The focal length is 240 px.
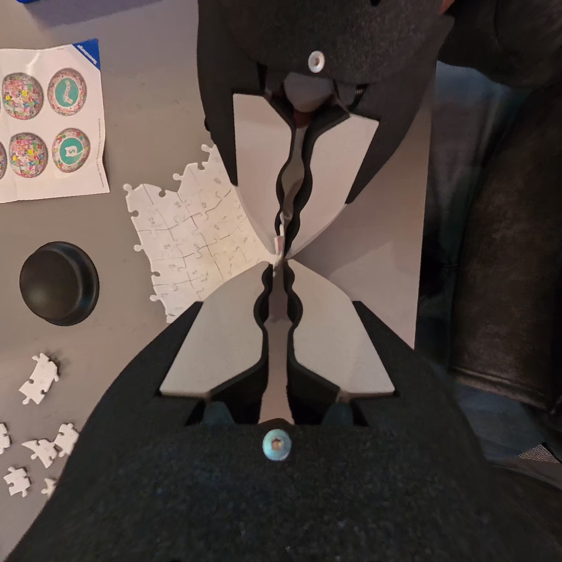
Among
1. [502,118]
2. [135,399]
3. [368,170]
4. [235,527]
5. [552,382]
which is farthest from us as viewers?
[502,118]

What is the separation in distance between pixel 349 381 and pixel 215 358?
0.040m

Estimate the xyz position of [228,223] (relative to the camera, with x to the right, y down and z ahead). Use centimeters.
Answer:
(-4.7, -5.1, 21.1)

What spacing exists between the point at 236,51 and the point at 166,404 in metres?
0.123

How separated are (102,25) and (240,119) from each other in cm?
26.8

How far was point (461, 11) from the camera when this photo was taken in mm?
148

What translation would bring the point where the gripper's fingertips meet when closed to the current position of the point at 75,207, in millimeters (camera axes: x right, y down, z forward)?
(-215, -68, 105)

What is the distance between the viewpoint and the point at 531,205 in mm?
227

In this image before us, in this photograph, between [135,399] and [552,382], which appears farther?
[552,382]

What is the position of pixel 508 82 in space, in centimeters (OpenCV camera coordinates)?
(17.8, -15.5, 18.4)

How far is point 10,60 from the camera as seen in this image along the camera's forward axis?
24.1 cm

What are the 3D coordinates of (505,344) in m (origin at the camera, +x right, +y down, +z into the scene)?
(0.222, 0.063, 0.233)

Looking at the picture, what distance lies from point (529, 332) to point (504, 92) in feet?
0.812

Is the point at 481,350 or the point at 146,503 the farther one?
the point at 481,350

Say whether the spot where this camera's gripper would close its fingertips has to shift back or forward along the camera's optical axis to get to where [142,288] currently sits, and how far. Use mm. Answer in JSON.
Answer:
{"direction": "forward", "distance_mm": 101}

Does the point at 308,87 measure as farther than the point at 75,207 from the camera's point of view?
No

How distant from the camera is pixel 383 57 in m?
0.085

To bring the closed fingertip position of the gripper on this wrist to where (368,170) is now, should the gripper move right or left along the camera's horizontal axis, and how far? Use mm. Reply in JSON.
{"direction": "right", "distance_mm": 45}

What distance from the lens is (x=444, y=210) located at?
299 mm

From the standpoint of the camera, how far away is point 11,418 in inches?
10.93

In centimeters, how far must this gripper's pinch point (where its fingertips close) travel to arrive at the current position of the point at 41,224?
28.7

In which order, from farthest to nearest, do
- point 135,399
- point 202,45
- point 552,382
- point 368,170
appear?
point 552,382 → point 368,170 → point 202,45 → point 135,399

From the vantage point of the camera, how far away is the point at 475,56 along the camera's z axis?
0.540ft

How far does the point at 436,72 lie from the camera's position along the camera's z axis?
0.893 ft

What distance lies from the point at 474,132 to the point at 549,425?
30.5cm

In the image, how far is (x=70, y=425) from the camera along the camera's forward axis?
26.4 cm

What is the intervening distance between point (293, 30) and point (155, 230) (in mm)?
174
